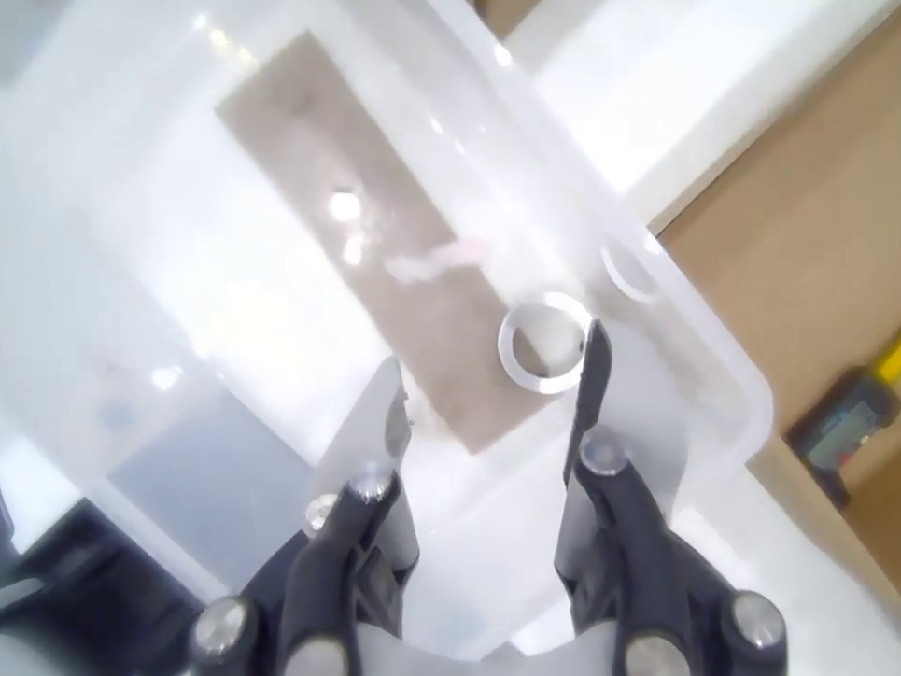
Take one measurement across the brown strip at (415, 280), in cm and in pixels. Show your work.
Real size ≈ 21.7 cm
Edge pixels: (261, 68), (519, 424)
Size in the image = √((519 − 261)² + (424 − 68)²) = 440 px
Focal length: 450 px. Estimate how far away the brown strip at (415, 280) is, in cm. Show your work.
Distance from the camera = focal length × real size ÷ size in the image = 450 × 21.7 ÷ 440 = 22.2 cm
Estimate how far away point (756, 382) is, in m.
0.149
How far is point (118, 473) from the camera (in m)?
0.159
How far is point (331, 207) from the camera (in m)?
0.221
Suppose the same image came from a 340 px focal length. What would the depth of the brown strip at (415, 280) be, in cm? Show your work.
Distance from the camera = focal length × real size ÷ size in the image = 340 × 21.7 ÷ 440 = 16.8 cm
